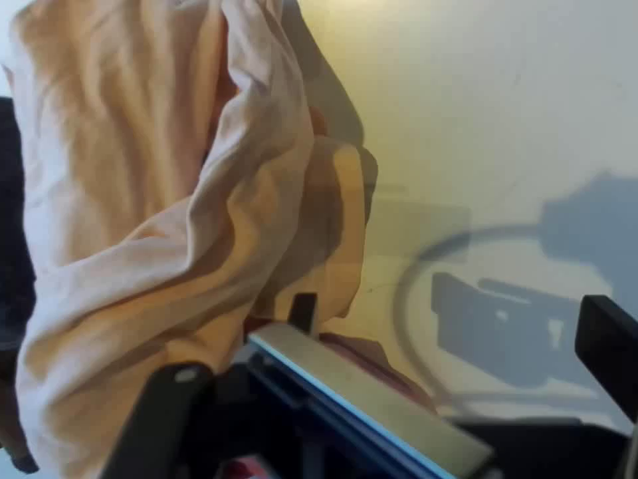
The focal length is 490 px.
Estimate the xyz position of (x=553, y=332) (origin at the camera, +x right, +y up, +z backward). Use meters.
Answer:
(0.119, -0.047, -0.237)

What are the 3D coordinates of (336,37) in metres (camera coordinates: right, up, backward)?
(0.008, 0.094, -0.227)

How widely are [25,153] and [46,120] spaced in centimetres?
2.6

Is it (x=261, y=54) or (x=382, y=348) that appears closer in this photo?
(x=261, y=54)

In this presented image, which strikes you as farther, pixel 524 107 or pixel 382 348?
pixel 382 348

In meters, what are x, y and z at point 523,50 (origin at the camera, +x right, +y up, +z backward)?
(0.087, 0.081, -0.202)

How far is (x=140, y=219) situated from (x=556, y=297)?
0.640 feet

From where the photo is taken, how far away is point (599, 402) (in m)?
0.24

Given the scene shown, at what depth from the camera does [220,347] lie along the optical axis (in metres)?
0.24

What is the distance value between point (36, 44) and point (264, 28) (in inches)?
3.57

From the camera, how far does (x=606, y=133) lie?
0.657 ft

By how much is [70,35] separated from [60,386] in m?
0.15

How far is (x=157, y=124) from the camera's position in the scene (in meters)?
0.21

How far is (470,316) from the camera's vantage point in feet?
0.82

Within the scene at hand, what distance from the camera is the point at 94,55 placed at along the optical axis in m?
0.21

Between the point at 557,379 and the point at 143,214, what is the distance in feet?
0.71

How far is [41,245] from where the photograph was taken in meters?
0.22

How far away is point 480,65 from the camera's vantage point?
210 millimetres

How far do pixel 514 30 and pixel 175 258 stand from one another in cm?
16.9

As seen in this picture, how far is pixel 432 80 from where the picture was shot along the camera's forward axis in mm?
219

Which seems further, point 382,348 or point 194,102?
point 382,348
